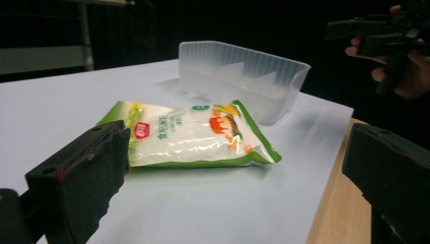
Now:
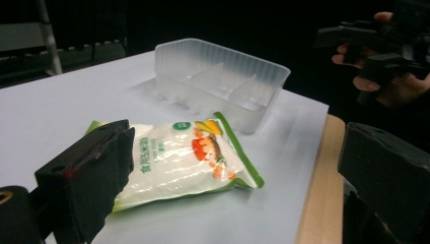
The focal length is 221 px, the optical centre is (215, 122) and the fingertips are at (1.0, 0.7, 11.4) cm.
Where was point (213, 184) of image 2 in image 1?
[228, 155]
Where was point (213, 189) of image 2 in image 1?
[228, 159]
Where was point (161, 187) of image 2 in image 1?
[176, 152]
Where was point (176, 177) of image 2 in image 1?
[192, 145]
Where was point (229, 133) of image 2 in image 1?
[247, 117]
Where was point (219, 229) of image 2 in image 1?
[233, 198]
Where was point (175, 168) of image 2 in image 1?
[191, 138]
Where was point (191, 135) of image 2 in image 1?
[208, 114]
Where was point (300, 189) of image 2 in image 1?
[322, 172]
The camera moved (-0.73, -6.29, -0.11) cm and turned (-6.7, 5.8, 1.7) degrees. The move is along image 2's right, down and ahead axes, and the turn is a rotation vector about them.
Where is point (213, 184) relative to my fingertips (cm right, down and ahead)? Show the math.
Same point in image 1: (228, 155)
Lens distortion: small
With the camera's turn undone = (228, 155) rotated by (6.7, -5.8, -1.7) degrees = (206, 129)
Shift in y = 129 - 184 = -55 px
Pixels from centre = 129 - 122 = 7 px
Depth = (focal length * move down - pixels from centre * move ahead) / shift = (221 * (-6.29) - 7 * (-0.11)) / (-55) = (-1390.09 - (-0.77)) / (-55) = -1389.32 / (-55) = 25.3 cm
Right of the camera = (x - centre x) * depth / focal length = (213 - 215) * 25.3 / 221 = -0.2 cm
Down from the camera = (y - centre y) * depth / focal length = (184 - 122) * 25.3 / 221 = 7.1 cm
From the fingertips = (right, down, depth) - fingertips = (-0.2, 7.1, 25.3) - (1.0, 0.7, 11.4) = (-1.2, 6.4, 13.9) cm
Would closing now pinch that exact spot? no
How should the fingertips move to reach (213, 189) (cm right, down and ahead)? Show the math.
Same point in image 1: (228, 159)
Lens distortion: small
With the camera's turn undone = (228, 159) rotated by (6.7, -5.8, -1.7) degrees = (206, 133)
Shift in y = 133 - 189 = -56 px
Pixels from centre = 133 - 122 = 11 px
Depth = (focal length * move down - pixels from centre * move ahead) / shift = (221 * (-6.29) - 11 * (-0.11)) / (-56) = (-1390.09 - (-1.21)) / (-56) = -1388.88 / (-56) = 24.8 cm
Right of the camera = (x - centre x) * depth / focal length = (213 - 215) * 24.8 / 221 = -0.2 cm
Down from the camera = (y - centre y) * depth / focal length = (189 - 122) * 24.8 / 221 = 7.5 cm
From the fingertips = (right, down, depth) - fingertips = (-0.2, 7.5, 24.8) - (1.0, 0.7, 11.4) = (-1.2, 6.8, 13.4) cm
Would closing now pinch that exact spot? no
